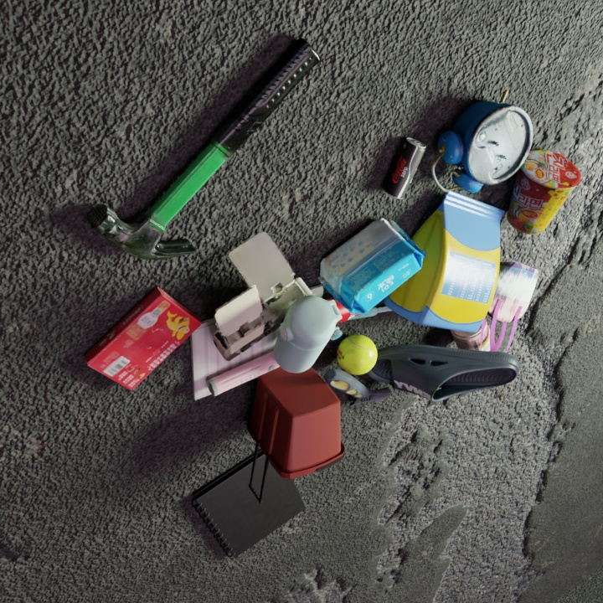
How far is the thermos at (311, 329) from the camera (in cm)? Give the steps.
Edges: (323, 298), (286, 372)
Actual span across the view ~ 11.2 cm
Span in the image = sqrt((323 - 286)**2 + (372 - 298)**2) = 83 px
Focal length ~ 770 px
Depth = focal length * actual span / span in the image = 770 * 11.2 / 83 = 103.9 cm
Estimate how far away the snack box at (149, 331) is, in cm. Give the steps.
Edges: (103, 376), (180, 304)
Actual span across the view ~ 13.7 cm
Span in the image = sqrt((180 - 103)**2 + (376 - 304)**2) = 105 px
Depth = focal length * actual span / span in the image = 770 * 13.7 / 105 = 100.5 cm
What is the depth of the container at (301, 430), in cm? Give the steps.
Edges: (290, 372), (290, 479)
Actual span across the view ~ 16.7 cm
Span in the image = 479 - 372 = 107 px
Depth = focal length * actual span / span in the image = 770 * 16.7 / 107 = 120.2 cm
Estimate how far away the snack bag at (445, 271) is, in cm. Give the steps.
Edges: (479, 200), (428, 326)
Actual span across the view ~ 21.5 cm
Span in the image = sqrt((479 - 428)**2 + (326 - 200)**2) = 136 px
Depth = focal length * actual span / span in the image = 770 * 21.5 / 136 = 121.7 cm
